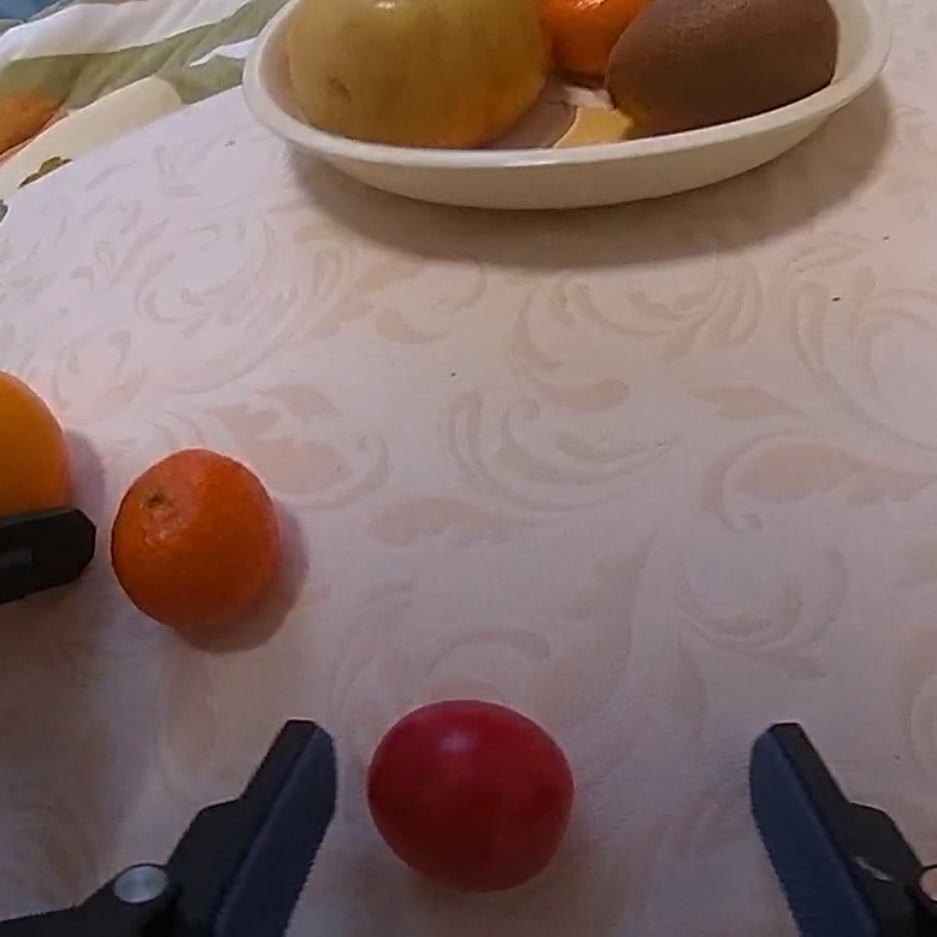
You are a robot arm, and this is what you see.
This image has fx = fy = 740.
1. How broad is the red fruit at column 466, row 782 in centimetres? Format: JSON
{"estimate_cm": 3.2}
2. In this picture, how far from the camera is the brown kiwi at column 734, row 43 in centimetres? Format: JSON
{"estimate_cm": 14.2}
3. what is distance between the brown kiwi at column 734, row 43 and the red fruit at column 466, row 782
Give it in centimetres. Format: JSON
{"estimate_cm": 16.9}
